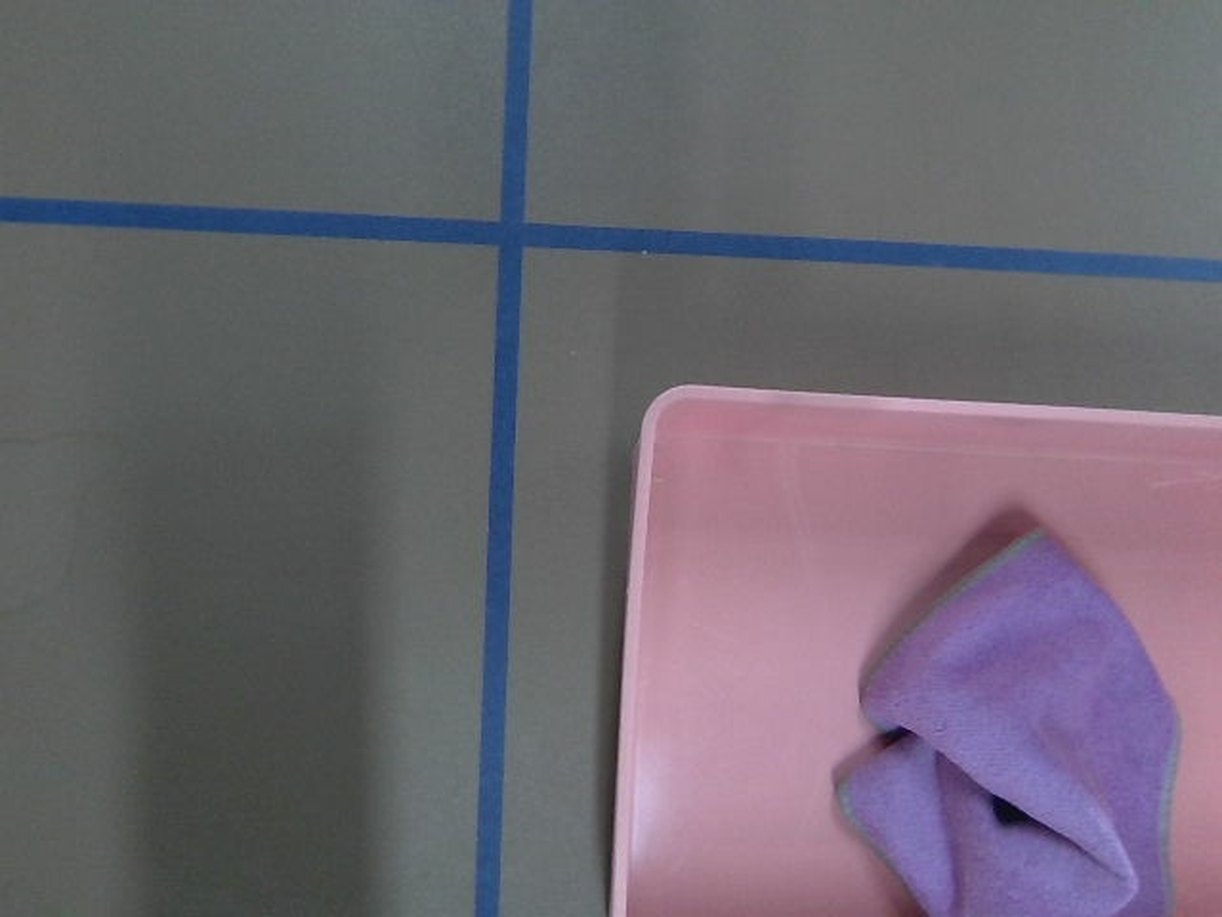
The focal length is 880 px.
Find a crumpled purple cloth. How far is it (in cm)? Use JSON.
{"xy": [1024, 736], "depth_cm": 32.2}
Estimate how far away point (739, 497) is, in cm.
37.5
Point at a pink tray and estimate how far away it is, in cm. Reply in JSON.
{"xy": [726, 572], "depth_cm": 37.5}
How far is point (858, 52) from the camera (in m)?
0.385
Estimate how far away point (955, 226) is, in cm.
38.8
